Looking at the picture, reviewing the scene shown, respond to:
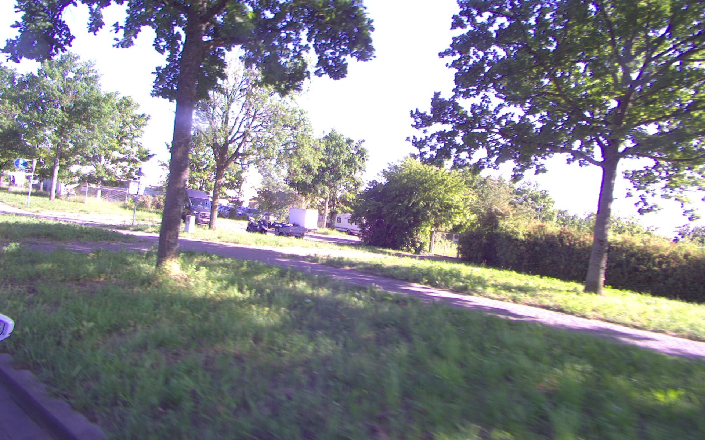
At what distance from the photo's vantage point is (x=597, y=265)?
925cm

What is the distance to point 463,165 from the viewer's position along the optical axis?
10922 millimetres

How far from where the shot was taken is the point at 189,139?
599 centimetres

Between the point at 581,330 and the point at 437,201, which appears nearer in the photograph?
the point at 581,330

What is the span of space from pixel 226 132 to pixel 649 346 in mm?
16883

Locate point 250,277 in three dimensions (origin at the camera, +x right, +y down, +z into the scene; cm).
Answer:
(-193, 84, 672)

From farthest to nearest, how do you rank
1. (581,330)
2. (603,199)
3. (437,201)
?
1. (437,201)
2. (603,199)
3. (581,330)

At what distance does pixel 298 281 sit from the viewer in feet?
22.5

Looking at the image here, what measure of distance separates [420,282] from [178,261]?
548cm

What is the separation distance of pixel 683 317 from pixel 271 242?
41.1 ft

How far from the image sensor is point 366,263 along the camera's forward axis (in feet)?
36.3

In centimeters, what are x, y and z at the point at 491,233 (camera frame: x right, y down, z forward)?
(760, 19, 2001)

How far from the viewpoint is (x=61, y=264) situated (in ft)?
19.2

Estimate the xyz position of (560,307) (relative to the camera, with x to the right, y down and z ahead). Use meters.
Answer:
(4.30, 1.57, 7.57)

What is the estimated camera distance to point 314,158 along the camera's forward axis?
1732 cm

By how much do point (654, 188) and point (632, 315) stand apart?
434 centimetres

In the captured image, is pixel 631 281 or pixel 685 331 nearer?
pixel 685 331

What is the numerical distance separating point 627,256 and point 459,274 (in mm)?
9054

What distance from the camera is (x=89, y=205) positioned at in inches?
1174

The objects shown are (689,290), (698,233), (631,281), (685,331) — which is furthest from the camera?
(698,233)

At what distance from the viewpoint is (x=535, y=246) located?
16720 mm

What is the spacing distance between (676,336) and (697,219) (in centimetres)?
491

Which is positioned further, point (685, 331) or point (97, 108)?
point (97, 108)
